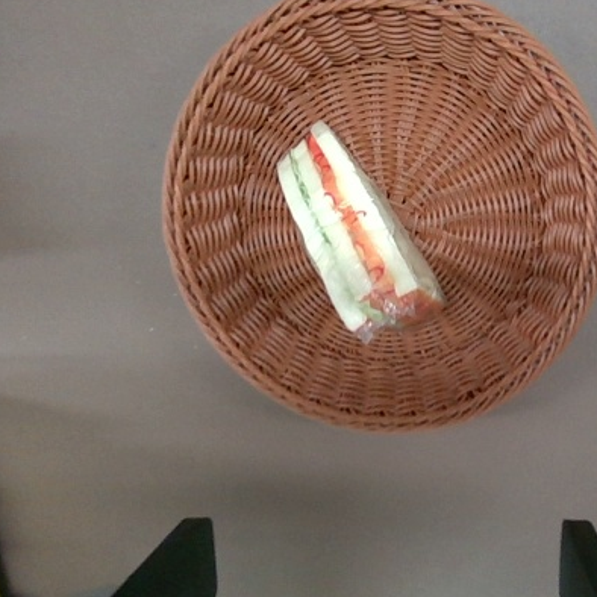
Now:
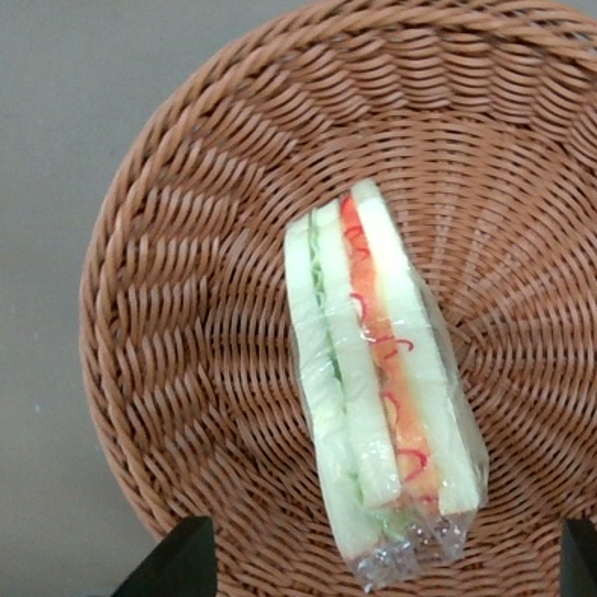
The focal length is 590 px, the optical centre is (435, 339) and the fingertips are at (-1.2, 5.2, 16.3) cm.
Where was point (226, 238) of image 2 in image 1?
[241, 184]
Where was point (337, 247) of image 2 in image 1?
[310, 168]
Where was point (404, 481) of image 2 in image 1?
[374, 283]
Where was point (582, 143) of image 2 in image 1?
[452, 60]
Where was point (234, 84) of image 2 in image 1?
[221, 82]
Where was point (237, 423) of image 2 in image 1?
[279, 305]
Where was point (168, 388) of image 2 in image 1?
[232, 289]
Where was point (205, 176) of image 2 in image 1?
[218, 145]
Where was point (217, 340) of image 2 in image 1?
[253, 253]
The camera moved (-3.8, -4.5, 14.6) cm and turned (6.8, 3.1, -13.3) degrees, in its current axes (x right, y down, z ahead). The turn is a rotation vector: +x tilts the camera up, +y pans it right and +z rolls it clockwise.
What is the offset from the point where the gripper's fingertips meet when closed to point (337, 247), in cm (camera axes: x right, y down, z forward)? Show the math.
In image 1: (310, 168)
Lens distortion: small
Corrected for the turn = (310, 168) rotated by (-6.8, -3.1, 13.3) degrees = (315, 213)
Shift in y = 213 - 247 = -34 px
Pixels from centre = 213 - 339 = -126 px
Depth = (focal length × move down - pixels from centre × move ahead) / shift = (590 × (-4.5) - (-126) × 14.6) / (-34) = (-2655 - (-1839.6)) / (-34) = -815.4 / (-34) = 24.0 cm
Right of the camera = (x - centre x) × depth / focal length = (337 - 435) × 24.0 / 590 = -4.0 cm
Down from the camera = (y - centre y) × depth / focal length = (247 - 339) × 24.0 / 590 = -3.7 cm
Offset = (right, down, depth) - fingertips = (-4.0, -3.7, 24.0) - (-1.2, 5.2, 16.3) = (-2.8, -8.9, 7.7) cm
Between the fingers? no
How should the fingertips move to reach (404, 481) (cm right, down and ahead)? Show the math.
In image 1: (374, 283)
Lens distortion: small
Corrected for the turn = (374, 283) rotated by (-6.8, -3.1, 13.3) degrees = (349, 336)
Shift in y = 336 - 481 = -145 px
Pixels from centre = 336 - 339 = -3 px
Depth = (focal length × move down - pixels from centre × move ahead) / shift = (590 × (-4.5) - (-3) × 14.6) / (-145) = (-2655 - (-43.8)) / (-145) = -2611.2 / (-145) = 18.0 cm
Right of the camera = (x - centre x) × depth / focal length = (404 - 435) × 18.0 / 590 = -0.9 cm
Down from the camera = (y - centre y) × depth / focal length = (481 - 339) × 18.0 / 590 = 4.3 cm
Offset = (right, down, depth) - fingertips = (-0.9, 4.3, 18.0) - (-1.2, 5.2, 16.3) = (0.3, -0.9, 1.7) cm
Between the fingers? no
